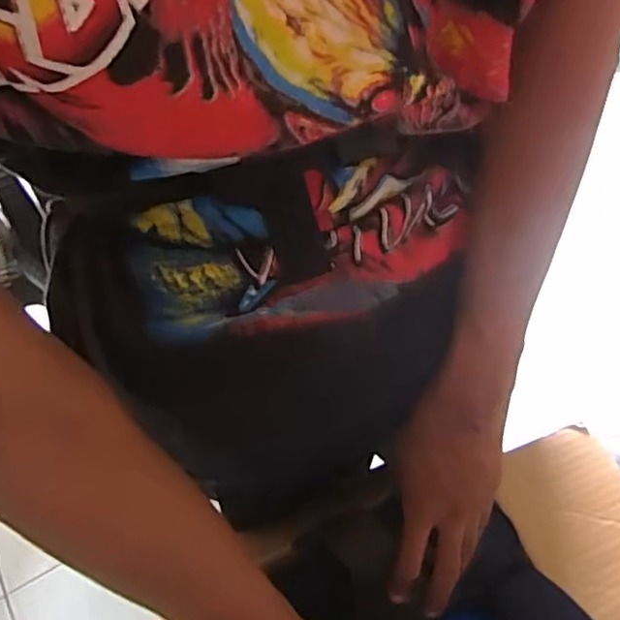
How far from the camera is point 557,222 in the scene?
1.110ft

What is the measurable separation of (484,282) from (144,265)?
0.189 meters

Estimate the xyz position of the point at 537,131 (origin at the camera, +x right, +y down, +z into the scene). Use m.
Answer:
(0.119, -0.092, 0.318)

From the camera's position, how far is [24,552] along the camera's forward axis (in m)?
1.170

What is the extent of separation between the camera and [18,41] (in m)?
0.168

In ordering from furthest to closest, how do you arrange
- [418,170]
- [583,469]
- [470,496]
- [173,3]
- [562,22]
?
[583,469] → [470,496] → [418,170] → [562,22] → [173,3]

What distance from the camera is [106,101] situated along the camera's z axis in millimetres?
192

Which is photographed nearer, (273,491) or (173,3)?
(173,3)

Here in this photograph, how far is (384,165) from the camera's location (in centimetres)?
31.1

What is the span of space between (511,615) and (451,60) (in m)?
0.381

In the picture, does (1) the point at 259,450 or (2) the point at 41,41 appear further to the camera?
(1) the point at 259,450

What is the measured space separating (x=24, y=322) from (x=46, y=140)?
77 mm

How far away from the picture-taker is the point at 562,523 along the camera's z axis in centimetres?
48.0

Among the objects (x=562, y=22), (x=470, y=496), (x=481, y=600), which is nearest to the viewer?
(x=562, y=22)

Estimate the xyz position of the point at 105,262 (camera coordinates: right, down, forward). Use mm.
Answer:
(-100, -23, 317)

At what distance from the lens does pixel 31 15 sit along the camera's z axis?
0.164 meters

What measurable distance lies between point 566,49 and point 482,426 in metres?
0.229

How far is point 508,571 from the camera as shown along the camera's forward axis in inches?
17.93

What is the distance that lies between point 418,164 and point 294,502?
310mm

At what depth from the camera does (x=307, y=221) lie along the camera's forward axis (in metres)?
0.303

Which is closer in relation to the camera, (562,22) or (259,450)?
(562,22)

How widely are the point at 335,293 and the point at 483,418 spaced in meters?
0.145

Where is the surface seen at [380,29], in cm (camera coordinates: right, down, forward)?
(2.8, -10.7, 24.2)
